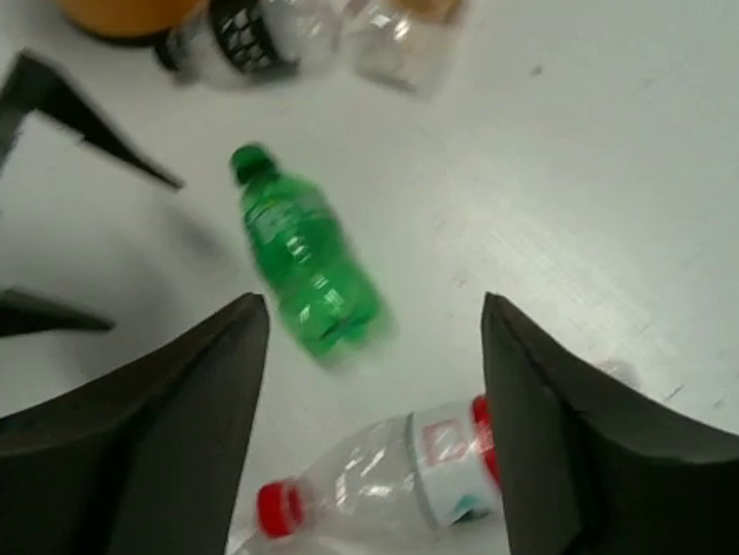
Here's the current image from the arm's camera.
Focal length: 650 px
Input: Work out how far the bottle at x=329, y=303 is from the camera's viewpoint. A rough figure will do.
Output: ~38 cm
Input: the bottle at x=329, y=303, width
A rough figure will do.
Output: ~6 cm
